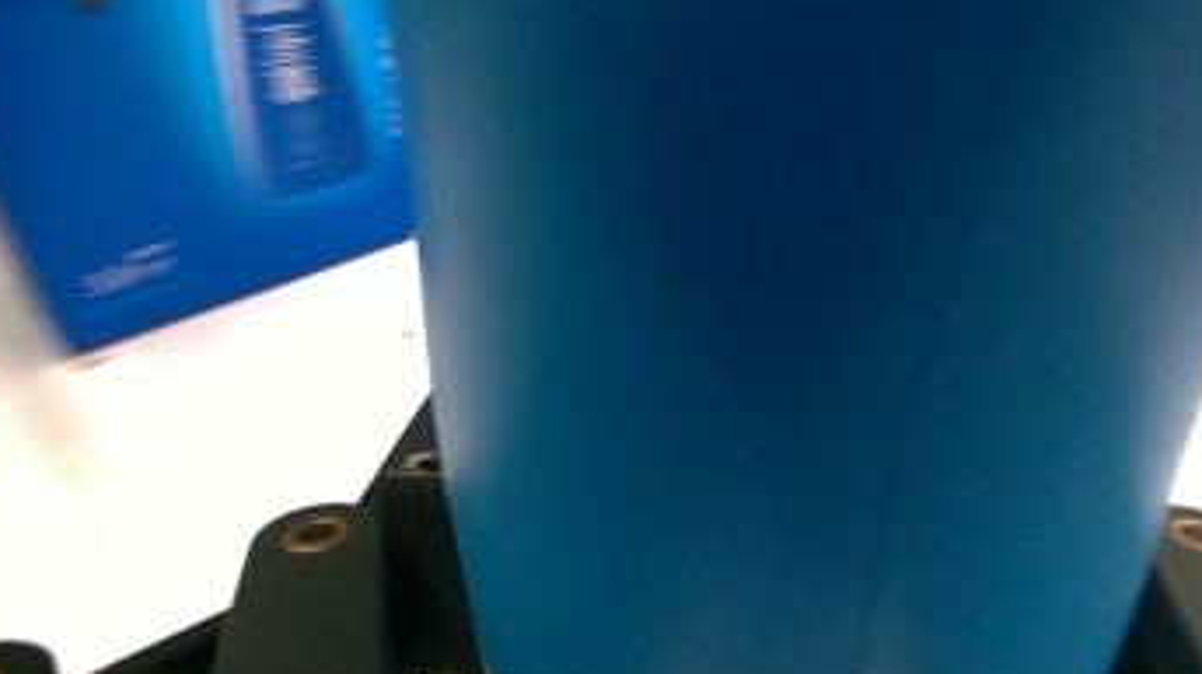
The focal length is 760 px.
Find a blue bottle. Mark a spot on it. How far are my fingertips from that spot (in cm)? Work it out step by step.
Where the fingertips would meet: pixel (698, 399), depth ~ 11.2 cm
Blue bottle: pixel (298, 134), depth ~ 35.9 cm
Ahead = object depth - fingertip depth = 35.9 - 11.2 = 24.7 cm
Right of the fingertips ~ -17.0 cm
Down from the fingertips ~ -11.1 cm
Straight-line distance = sqrt(ahead**2 + right**2 + down**2) = sqrt(24.7**2 + (-17.0)**2 + (-11.1)**2) = 32.0 cm
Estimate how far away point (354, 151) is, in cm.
38.3
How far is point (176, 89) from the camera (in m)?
0.315
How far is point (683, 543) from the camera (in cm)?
5.1
